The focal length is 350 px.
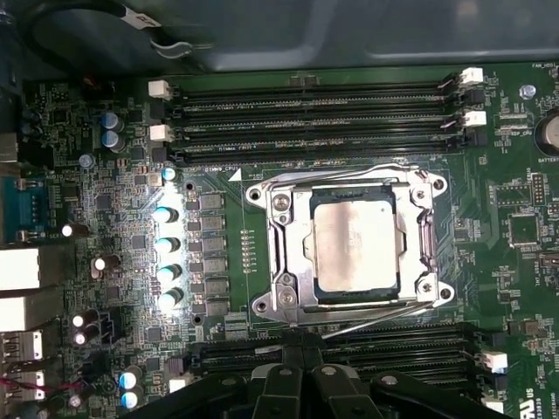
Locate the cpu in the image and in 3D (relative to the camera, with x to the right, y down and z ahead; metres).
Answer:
[357,245], at (0.039, 0.015, 0.171)

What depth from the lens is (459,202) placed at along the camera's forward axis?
0.596 ft

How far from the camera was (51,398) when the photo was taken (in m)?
0.164

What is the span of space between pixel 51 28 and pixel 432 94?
0.173m

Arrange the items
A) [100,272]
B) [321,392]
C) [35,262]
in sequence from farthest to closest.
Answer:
[100,272], [35,262], [321,392]

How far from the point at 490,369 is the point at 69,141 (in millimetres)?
235

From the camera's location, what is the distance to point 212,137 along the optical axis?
17.5cm

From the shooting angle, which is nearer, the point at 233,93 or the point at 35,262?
the point at 35,262

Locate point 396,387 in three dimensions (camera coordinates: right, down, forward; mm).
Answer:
(35, 51, 101)

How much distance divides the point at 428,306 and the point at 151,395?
14.8 centimetres

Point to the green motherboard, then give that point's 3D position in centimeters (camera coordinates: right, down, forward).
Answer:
(219,289), at (-2.8, 3.6, 16.8)

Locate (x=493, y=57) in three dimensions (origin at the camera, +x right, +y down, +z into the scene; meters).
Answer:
(0.113, -0.083, 0.180)

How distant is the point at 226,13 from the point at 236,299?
13.0 centimetres

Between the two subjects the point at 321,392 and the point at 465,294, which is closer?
the point at 321,392

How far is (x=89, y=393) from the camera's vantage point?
0.551 feet

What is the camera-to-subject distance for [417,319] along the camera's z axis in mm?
179

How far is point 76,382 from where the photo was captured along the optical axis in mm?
153

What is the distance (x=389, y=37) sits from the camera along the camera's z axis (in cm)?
15.8

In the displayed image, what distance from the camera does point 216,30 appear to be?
0.490 feet
